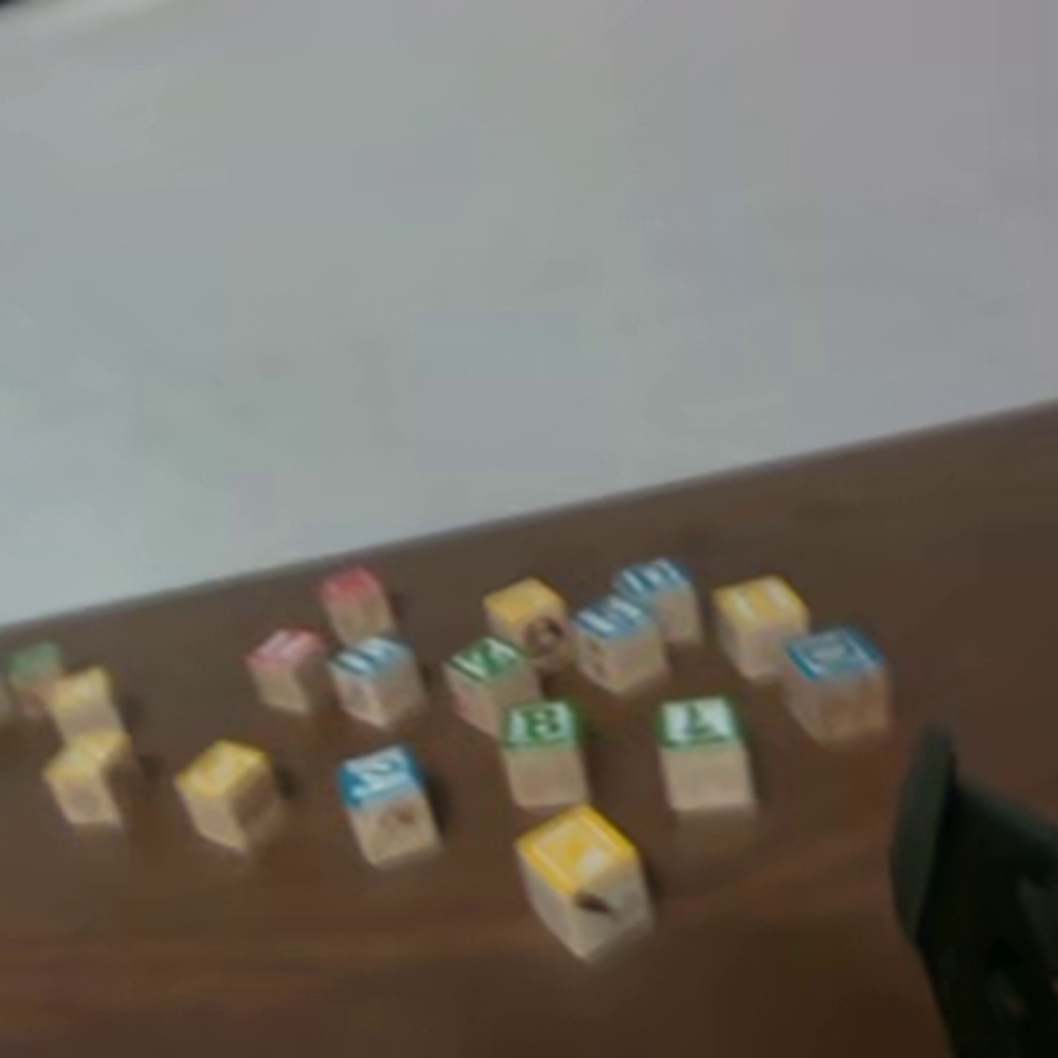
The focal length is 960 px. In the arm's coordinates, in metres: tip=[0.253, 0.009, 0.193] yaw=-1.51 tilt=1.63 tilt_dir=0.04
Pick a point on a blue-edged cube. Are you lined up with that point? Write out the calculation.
Blue-edged cube: at (386, 792)
Spot straight below the gripper: below the image
Offset right in the image ≈ -0.053 m
Offset up in the image ≈ 0.232 m
Image right, in the arm's axes = (cos(yaw), sin(yaw)) = (cos(-1.51), sin(-1.51)) = (0.061, -0.998)
Image up, in the arm's axes = (-sin(yaw), cos(yaw)) = (0.998, 0.061)
Move = offset right × image right + offset up × image up = -0.053 × (0.061, -0.998) + 0.232 × (0.998, 0.061) = (0.228, 0.067) m
Goal = tip + move = (0.253, 0.009) + (0.228, 0.067) = (0.481, 0.076) m
Distance to move = √(0.228² + 0.067²) = 0.238 m
Lined up (within 0.02 m)? 0.238 ≥ 0.02, so no
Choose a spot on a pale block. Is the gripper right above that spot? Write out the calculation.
Pale block: at (762, 615)
Spot straight below the gripper: below the image
Offset right in the image ≈ 0.114 m
Offset up in the image ≈ 0.297 m
Image right, in the arm's axes = (cos(yaw), sin(yaw)) = (cos(-1.51), sin(-1.51)) = (0.061, -0.998)
Image up, in the arm's axes = (-sin(yaw), cos(yaw)) = (0.998, 0.061)
Move = offset right × image right + offset up × image up = 0.114 × (0.061, -0.998) + 0.297 × (0.998, 0.061) = (0.303, -0.096) m
Goal = tip + move = (0.253, 0.009) + (0.303, -0.096) = (0.556, -0.087) m
Distance to move = √(0.303² + (-0.096)²) = 0.318 m
Lined up (within 0.02 m)? 0.318 ≥ 0.02, so no
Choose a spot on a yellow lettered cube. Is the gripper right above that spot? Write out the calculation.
Yellow lettered cube: at (580, 865)
Spot straight below the gripper: below the image
Offset right in the image ≈ 0.013 m
Offset up in the image ≈ 0.175 m
Image right, in the arm's axes = (cos(yaw), sin(yaw)) = (cos(-1.51), sin(-1.51)) = (0.061, -0.998)
Image up, in the arm's axes = (-sin(yaw), cos(yaw)) = (0.998, 0.061)
Move = offset right × image right + offset up × image up = 0.013 × (0.061, -0.998) + 0.175 × (0.998, 0.061) = (0.175, -0.002) m
Goal = tip + move = (0.253, 0.009) + (0.175, -0.002) = (0.428, 0.007) m
Distance to move = √(0.175² + (-0.002)²) = 0.175 m
Lined up (within 0.02 m)? 0.175 ≥ 0.02, so no
